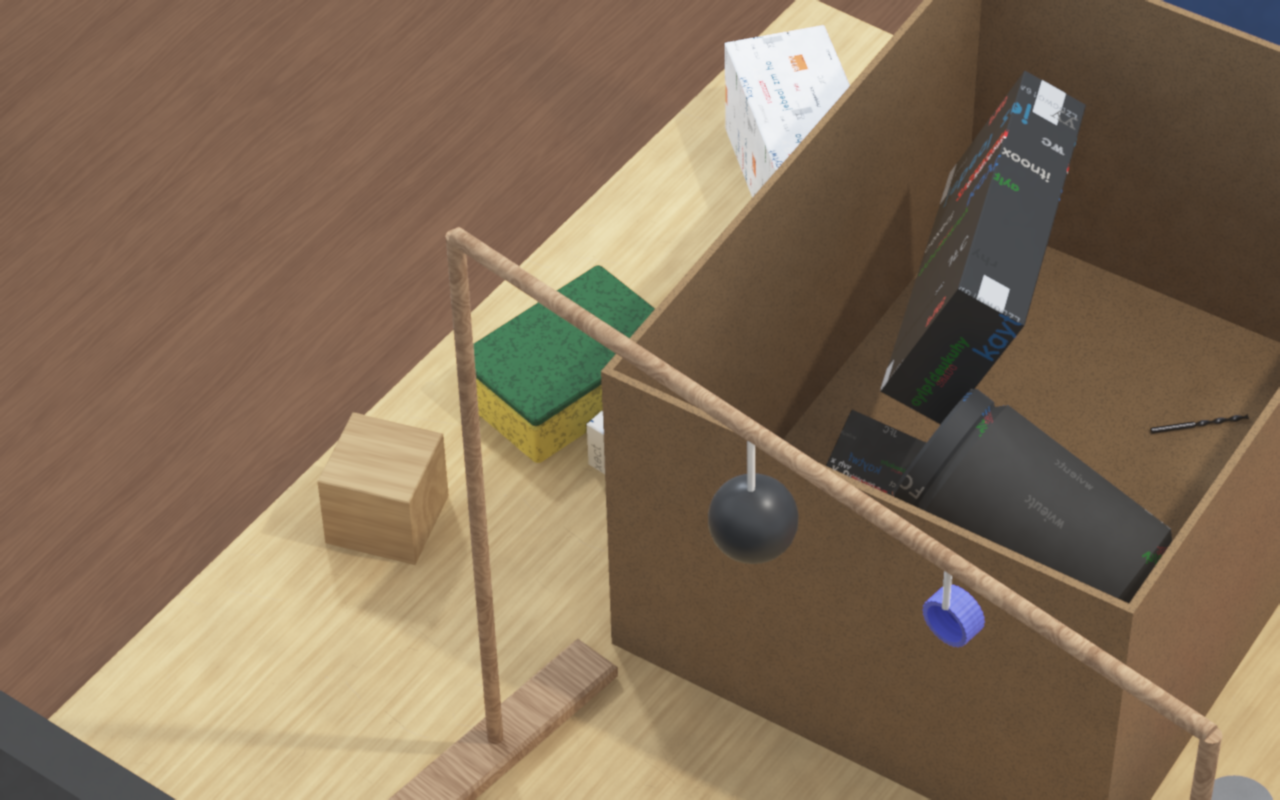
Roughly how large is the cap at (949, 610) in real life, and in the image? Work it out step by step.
True size ≈ 2.4 cm
Edges: (934, 594), (972, 636)
Apparent size = sqrt((972 - 934)^2 + (636 - 594)^2) = 57 px
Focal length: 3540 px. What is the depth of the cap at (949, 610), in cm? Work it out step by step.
Distance = focal length * true size / apparent size = 3540 * 2.4 / 57 = 149.1 cm
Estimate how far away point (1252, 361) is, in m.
2.080
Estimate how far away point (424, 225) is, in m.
3.296
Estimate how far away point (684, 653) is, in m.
1.915
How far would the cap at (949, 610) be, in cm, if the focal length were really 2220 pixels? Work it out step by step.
Distance = focal length * true size / apparent size = 2220 * 2.4 / 57 = 93.5 cm
